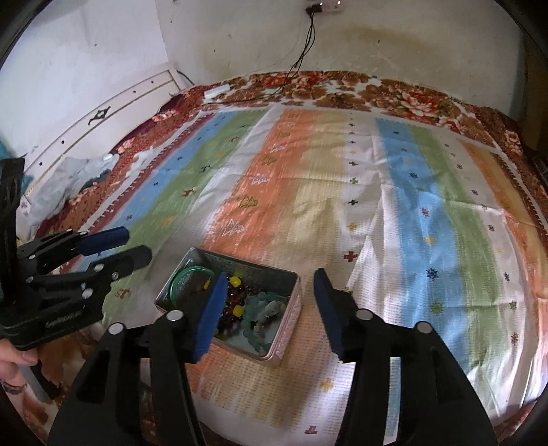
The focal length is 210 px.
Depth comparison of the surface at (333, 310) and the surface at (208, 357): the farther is the surface at (208, 357).
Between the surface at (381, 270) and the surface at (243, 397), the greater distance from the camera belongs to the surface at (381, 270).
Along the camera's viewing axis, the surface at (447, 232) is 0.273 m out.
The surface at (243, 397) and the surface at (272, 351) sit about 0.088 m from each other.
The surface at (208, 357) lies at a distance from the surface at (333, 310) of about 0.199 m.
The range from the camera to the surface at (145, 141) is 0.688 m.
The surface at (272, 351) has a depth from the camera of 0.152 m.
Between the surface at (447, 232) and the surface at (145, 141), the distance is 0.983 m.
